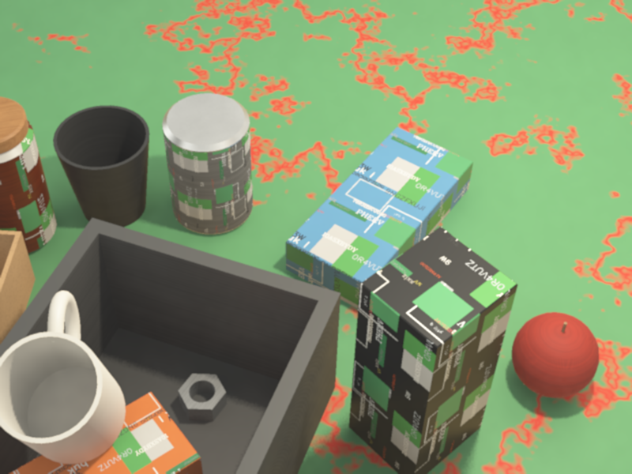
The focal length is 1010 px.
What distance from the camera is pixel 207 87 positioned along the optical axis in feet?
3.471

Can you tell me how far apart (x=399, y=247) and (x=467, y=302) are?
221 millimetres

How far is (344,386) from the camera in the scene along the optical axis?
812mm

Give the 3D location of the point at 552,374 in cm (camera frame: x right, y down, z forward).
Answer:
(18.0, 10.5, 76.9)

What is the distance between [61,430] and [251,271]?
0.172m

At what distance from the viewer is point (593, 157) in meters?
0.997

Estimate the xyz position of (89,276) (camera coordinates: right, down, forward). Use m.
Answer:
(-0.170, 0.029, 0.763)

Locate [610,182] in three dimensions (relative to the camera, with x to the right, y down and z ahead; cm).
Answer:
(28.3, -5.3, 97.4)

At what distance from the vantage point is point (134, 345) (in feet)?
2.729

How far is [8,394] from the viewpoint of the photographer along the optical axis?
2.088ft

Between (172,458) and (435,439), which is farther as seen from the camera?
(435,439)

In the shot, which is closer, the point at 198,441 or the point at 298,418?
the point at 298,418

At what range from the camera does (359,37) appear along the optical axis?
112.0 centimetres

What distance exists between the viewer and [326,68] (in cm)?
108.2

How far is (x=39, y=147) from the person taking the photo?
3.256 feet

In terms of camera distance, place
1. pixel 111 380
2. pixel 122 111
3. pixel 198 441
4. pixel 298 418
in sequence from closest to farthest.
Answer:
pixel 111 380 → pixel 298 418 → pixel 198 441 → pixel 122 111

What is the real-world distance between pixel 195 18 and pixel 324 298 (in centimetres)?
52.8

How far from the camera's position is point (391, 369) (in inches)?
26.90

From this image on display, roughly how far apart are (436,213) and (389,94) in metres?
0.196

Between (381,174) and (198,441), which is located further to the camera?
(381,174)

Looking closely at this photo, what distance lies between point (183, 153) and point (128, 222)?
0.112 meters

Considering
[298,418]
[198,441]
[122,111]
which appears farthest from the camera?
[122,111]

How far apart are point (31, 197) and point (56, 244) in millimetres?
67
